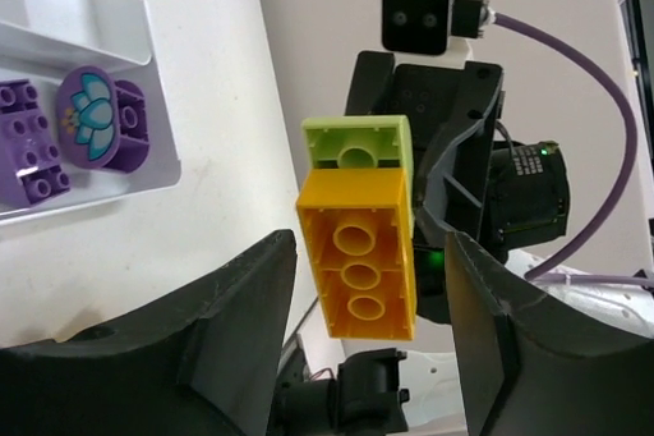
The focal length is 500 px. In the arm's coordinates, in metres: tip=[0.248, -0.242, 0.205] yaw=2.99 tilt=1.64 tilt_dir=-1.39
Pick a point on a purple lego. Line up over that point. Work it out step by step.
Purple lego: pixel (100, 109)
Going straight down, the gripper lands at: (371, 241)
Gap right in the image ≈ -0.017 m
Gap up in the image ≈ 0.155 m
Image right, in the arm's axes = (cos(yaw), sin(yaw)) = (cos(2.99), sin(2.99)) = (-0.989, 0.151)
Image up, in the arm's axes = (-sin(yaw), cos(yaw)) = (-0.151, -0.989)
Move = gap right × image right + gap up × image up = -0.017 × (-0.989, 0.151) + 0.155 × (-0.151, -0.989) = (-0.007, -0.156) m
Target = tip + move = (0.248, -0.242) + (-0.007, -0.156) = (0.241, -0.398) m
Length of the move = √((-0.007)² + (-0.156)²) = 0.156 m
Lined up to begin with (within 0.02 m)? 0.156 ≥ 0.02, so no
